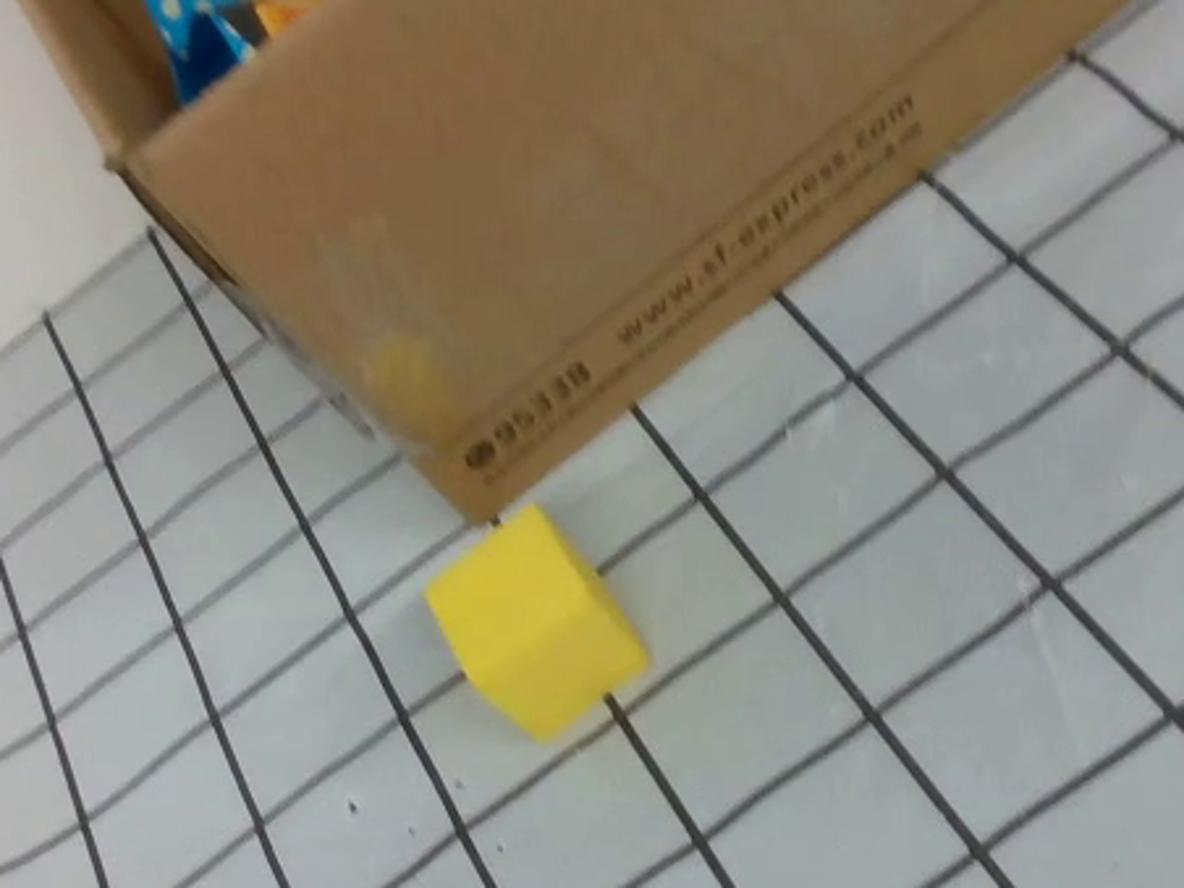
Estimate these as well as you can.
(1) What gripper opening do I need for the yellow cube, in centimeters? No need to be exact. Write numbers in words.
Solution: four centimetres
